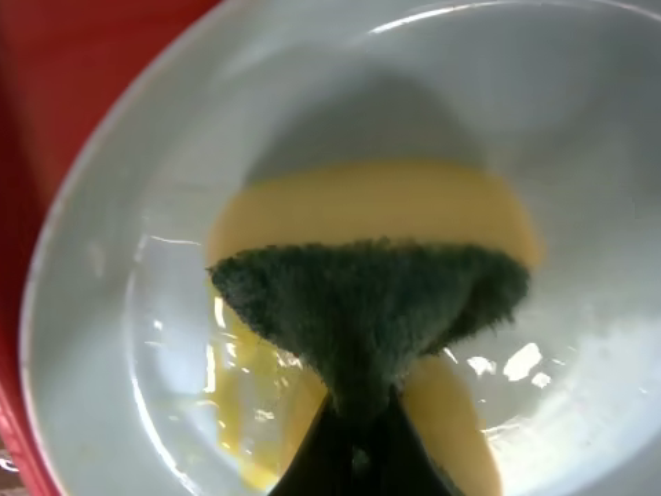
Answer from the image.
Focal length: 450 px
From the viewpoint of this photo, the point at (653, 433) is 12.7 centimetres away.
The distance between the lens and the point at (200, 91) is 8.3 centimetres.
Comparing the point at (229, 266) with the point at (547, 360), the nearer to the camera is the point at (229, 266).
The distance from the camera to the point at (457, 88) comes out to 8.6 centimetres.
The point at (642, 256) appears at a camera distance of 10.3 centimetres.
